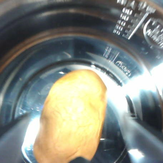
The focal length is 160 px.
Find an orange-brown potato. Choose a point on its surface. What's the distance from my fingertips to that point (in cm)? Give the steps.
Where the fingertips would meet: at (77, 115), depth ≈ 13.4 cm
Orange-brown potato: at (74, 110), depth ≈ 10.5 cm
Ahead = object depth - fingertip depth = 10.5 - 13.4 = -2.9 cm
Right of the fingertips ≈ -0.2 cm
Down from the fingertips ≈ -0.9 cm
Straight-line distance = √(ahead² + right² + down²) = √((-2.9)² + (-0.2)² + (-0.9)²) = 3.0 cm
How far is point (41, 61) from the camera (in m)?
0.179
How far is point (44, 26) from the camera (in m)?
0.149
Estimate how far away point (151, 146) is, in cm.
7.4
